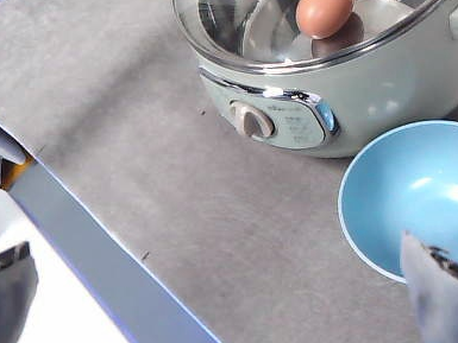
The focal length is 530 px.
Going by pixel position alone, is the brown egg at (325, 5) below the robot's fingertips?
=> No.
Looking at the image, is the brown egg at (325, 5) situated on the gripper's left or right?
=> Right!
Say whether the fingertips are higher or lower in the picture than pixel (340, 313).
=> The fingertips are higher in the picture.
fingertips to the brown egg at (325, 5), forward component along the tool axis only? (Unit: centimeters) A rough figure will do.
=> About 34 centimeters, forward only.
